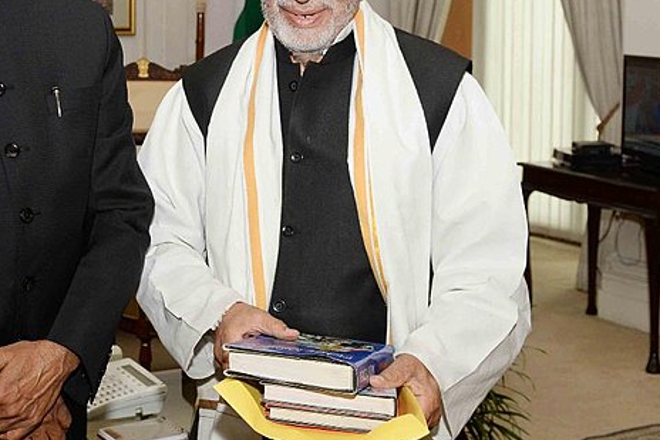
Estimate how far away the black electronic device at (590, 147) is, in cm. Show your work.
Endpoints: (570, 149), (617, 148)
Real span ≈ 21.3 cm
Apparent span = √((617 − 570)² + (149 − 148)²) = 47 px
Focal length ≈ 1230 px
Depth = focal length × real span ÷ apparent span = 1230 × 21.3 ÷ 47 = 557.4 cm
